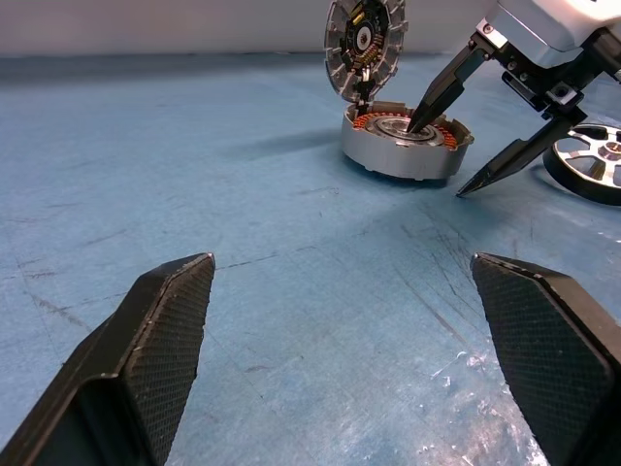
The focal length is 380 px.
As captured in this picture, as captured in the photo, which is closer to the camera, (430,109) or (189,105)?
(430,109)

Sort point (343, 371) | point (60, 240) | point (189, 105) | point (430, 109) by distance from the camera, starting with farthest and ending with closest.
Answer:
point (189, 105) → point (430, 109) → point (60, 240) → point (343, 371)

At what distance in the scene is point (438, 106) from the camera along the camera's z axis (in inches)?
11.58

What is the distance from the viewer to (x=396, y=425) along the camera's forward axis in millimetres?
156

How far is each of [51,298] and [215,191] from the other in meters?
0.12

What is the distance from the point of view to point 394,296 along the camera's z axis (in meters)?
0.21

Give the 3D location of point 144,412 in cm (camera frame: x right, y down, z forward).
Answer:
(-2.8, 3.0, 6.4)

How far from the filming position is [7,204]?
0.758ft

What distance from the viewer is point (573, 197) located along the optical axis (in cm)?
33.5

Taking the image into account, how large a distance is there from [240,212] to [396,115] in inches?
6.99

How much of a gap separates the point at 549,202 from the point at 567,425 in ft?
0.99

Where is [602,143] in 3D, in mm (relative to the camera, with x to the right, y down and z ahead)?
(272, -86, 355)

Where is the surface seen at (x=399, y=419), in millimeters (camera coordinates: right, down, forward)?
(36, 76, 157)

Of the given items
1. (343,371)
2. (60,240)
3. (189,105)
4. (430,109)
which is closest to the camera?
(343,371)

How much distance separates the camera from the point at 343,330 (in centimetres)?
18.5

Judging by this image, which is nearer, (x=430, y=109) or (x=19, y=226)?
(x=19, y=226)

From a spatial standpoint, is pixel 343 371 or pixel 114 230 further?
pixel 114 230

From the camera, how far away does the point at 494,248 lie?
256 millimetres

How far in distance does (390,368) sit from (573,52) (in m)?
0.19

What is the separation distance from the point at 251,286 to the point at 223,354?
0.04m

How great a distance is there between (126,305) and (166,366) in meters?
0.01

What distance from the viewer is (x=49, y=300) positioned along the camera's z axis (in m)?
0.18

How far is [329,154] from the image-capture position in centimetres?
33.6
